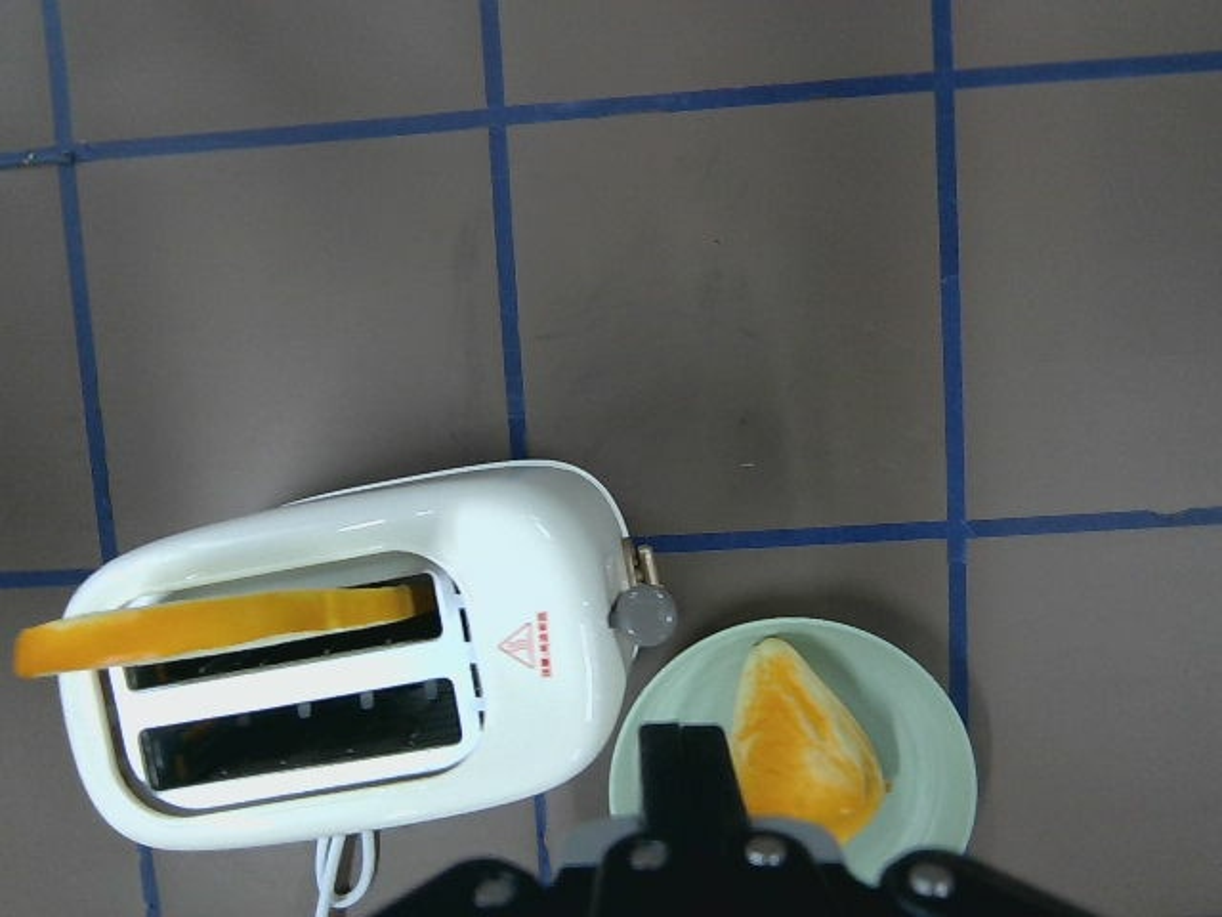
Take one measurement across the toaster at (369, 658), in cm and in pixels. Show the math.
Actual span ≈ 24.4 cm
Endpoints: (66, 719), (669, 598)
Span in pixels = √((669 − 66)² + (719 − 598)²) = 615 px
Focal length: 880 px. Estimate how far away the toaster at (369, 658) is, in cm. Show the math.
Distance = focal length × actual span / span in pixels = 880 × 24.4 / 615 = 34.9 cm
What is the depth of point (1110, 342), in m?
0.475
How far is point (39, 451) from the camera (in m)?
0.509
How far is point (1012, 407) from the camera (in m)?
0.481
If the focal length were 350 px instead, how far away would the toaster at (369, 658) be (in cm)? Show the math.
Distance = focal length × actual span / span in pixels = 350 × 24.4 / 615 = 13.9 cm
